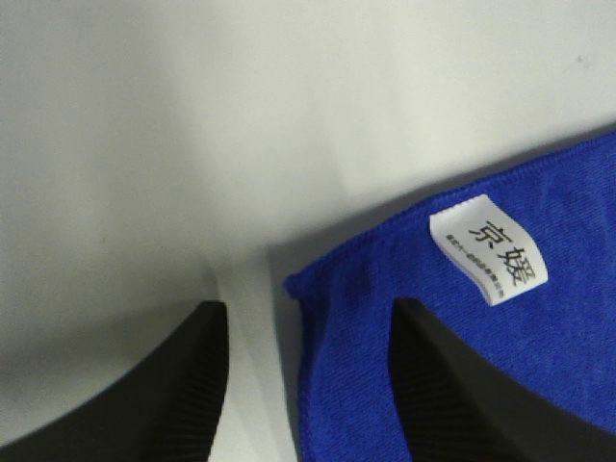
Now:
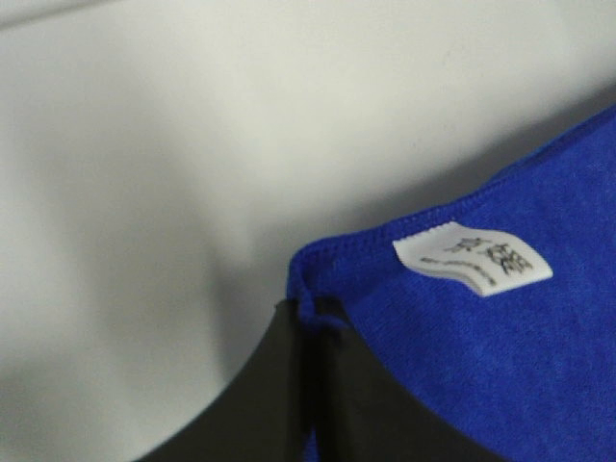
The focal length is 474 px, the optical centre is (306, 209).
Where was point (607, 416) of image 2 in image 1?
out of view
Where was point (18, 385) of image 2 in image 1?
[41, 148]
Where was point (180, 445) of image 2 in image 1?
on the gripper
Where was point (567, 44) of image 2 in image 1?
out of view
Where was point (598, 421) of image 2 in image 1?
out of view
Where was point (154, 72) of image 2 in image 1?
out of view
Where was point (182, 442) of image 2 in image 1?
on the gripper
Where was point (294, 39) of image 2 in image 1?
out of view
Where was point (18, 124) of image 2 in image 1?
out of view
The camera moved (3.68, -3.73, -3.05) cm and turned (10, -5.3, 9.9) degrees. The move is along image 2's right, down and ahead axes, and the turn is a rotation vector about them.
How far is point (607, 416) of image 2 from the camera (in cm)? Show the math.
Match in image 1: out of view, so can't triangulate
Depth ≈ 18.7 cm
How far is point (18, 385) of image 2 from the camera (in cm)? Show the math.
Match in image 1: (41, 148)
Lens distortion: small
With the camera's turn undone = (41, 148) rotated by (-10, 5.3, -9.9) degrees = (96, 272)
Parallax in y = 272 − 385 = -113 px
Pixels from centre = 272 − 209 = 63 px
Depth = (focal length × move down − pixels from centre × move ahead) / parallax = (474 × (-3.73) − 63 × (-3.05)) / (-113) = (-1768.02 − (-192.15)) / (-113) = -1575.87 / (-113) = 13.9 cm
